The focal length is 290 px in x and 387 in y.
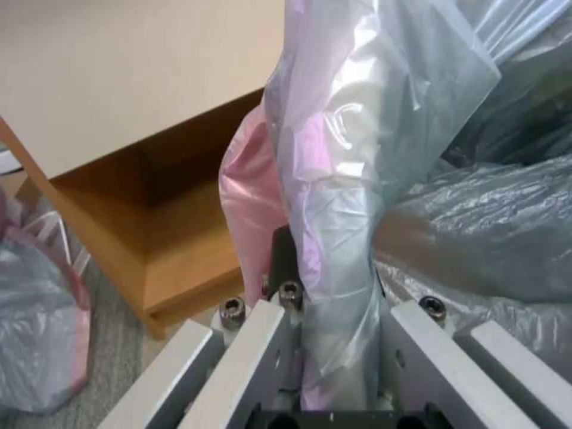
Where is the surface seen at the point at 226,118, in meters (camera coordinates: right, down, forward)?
(-0.137, -0.164, 0.674)

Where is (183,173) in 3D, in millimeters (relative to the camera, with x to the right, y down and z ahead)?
(-229, -68, 656)

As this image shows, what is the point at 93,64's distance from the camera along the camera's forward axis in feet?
0.895

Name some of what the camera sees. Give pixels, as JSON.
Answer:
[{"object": "pink rim band", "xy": [257, 196]}]

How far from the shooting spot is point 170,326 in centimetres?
52.3

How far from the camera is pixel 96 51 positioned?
26.8cm

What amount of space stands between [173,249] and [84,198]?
173 mm

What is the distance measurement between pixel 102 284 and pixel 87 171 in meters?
0.282

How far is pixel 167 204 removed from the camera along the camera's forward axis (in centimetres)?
60.6

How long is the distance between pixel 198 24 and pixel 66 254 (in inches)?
23.47

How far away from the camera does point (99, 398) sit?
48.1cm

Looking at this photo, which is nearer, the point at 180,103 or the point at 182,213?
the point at 180,103

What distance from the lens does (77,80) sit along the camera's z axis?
0.276m

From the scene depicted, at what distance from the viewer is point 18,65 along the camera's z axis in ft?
0.842

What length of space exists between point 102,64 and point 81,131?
0.062 metres

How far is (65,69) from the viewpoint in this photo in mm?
268

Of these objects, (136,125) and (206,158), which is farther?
(206,158)
